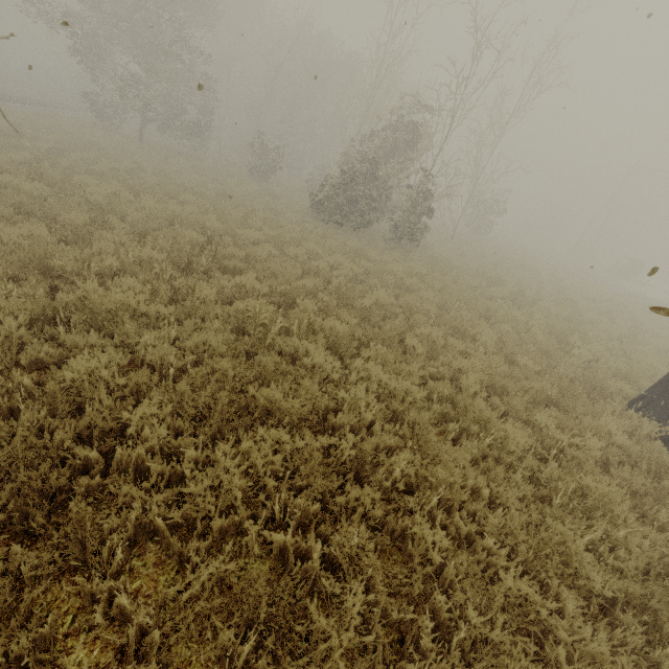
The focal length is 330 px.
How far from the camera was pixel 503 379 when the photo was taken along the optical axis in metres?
6.46

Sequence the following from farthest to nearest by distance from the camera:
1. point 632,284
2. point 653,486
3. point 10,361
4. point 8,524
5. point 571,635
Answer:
point 632,284, point 653,486, point 10,361, point 571,635, point 8,524

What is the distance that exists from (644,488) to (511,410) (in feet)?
6.40

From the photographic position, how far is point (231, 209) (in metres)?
13.5

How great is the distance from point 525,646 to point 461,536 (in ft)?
3.49

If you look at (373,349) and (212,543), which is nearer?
(212,543)

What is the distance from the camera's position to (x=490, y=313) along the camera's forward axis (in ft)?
34.5

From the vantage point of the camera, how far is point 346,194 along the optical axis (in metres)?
16.6

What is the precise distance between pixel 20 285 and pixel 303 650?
6612mm

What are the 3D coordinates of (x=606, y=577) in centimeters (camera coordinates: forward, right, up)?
(336, 274, -244)

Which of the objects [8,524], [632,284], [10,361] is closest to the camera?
[8,524]

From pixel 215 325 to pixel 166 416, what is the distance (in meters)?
2.25

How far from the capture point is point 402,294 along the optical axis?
10.3 m

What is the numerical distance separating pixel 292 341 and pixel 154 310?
96.5 inches

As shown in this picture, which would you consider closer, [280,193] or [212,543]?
[212,543]

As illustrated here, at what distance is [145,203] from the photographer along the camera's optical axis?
10781 millimetres

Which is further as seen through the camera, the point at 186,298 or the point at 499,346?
the point at 499,346

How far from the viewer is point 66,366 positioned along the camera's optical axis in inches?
166

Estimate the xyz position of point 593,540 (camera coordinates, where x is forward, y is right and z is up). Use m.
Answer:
(4.00, 3.09, -2.47)

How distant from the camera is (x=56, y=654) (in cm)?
212

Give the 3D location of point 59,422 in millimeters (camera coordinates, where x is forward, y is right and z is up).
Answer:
(3482, -2868, -920)

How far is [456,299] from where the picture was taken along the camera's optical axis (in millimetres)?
11461
